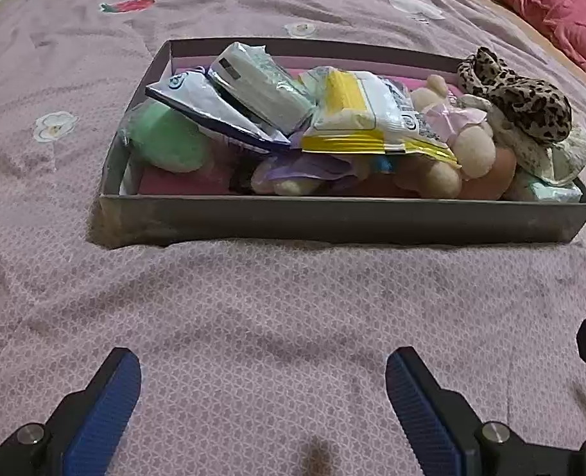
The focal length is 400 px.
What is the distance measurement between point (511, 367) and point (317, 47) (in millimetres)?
311

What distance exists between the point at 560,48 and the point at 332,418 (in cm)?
91.9

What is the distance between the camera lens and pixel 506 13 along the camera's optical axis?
740 millimetres

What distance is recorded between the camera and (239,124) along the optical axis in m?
0.187

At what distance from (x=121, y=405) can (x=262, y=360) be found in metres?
0.075

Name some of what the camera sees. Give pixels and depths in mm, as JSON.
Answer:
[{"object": "yellow-edged wipes pack", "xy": [367, 116], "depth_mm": 176}, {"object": "shallow dark grey box", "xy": [334, 220], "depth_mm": 188}, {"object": "leopard-print scrunchie", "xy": [517, 100], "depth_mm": 196}, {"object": "plush doll", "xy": [456, 149], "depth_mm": 189}, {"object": "green plush ball", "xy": [167, 136], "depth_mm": 200}, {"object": "tissue pack", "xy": [261, 88], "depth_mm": 187}]

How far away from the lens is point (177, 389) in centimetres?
14.7

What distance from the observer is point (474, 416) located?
0.263 ft

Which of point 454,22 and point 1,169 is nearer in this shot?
point 1,169

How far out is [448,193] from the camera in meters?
0.191

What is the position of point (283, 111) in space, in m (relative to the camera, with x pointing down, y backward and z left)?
(-0.064, -0.192, 0.004)

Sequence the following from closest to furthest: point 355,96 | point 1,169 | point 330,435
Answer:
point 330,435 → point 355,96 → point 1,169

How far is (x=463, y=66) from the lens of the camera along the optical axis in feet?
0.783

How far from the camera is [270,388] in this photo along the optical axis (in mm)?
154

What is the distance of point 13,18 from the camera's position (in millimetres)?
398

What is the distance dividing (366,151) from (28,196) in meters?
0.202

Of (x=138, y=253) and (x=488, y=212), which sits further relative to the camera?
(x=488, y=212)

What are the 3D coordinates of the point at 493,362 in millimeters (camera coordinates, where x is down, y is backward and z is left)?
(62, -174, -103)
